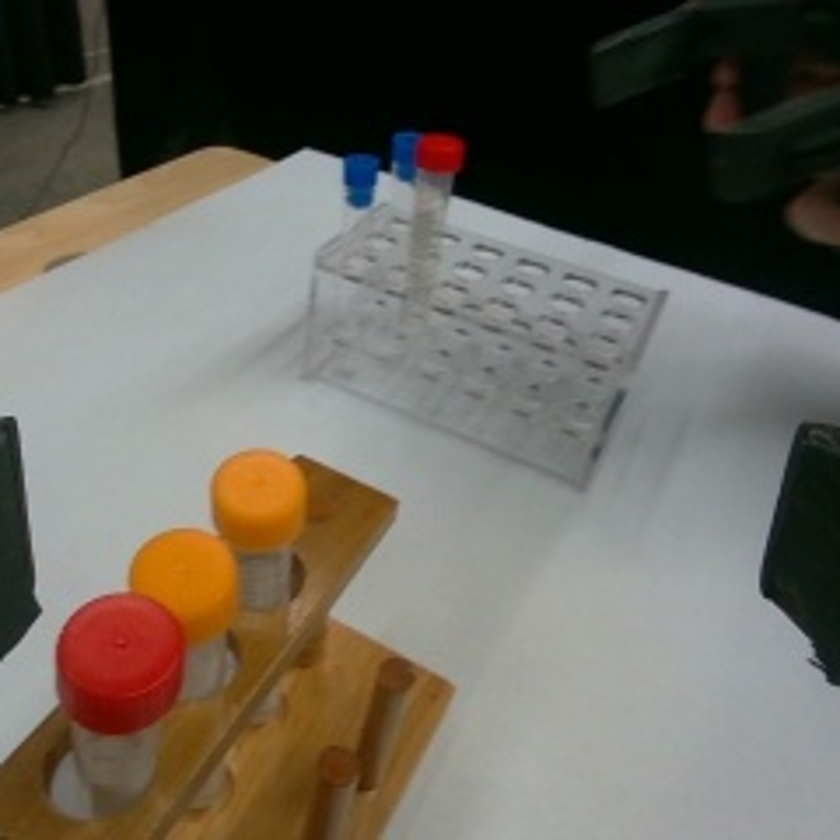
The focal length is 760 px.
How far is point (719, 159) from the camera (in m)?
0.234
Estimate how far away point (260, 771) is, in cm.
22.8
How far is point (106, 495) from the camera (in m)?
0.329
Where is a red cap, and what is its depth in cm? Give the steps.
Pixel: (120, 638)
Edges: (120, 593), (120, 733)
Apparent span = 733 - 593 = 140 px
Physical span ~ 2.2 cm
Depth = focal length * physical span / apparent span = 760 * 2.2 / 140 = 11.9 cm
